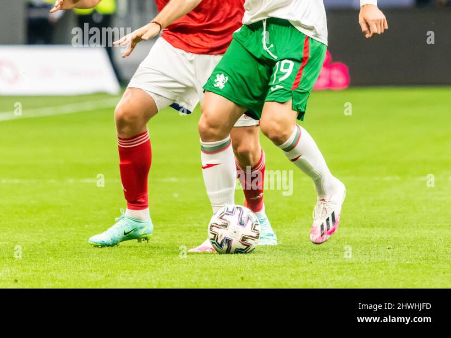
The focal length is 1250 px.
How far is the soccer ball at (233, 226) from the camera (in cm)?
643.4
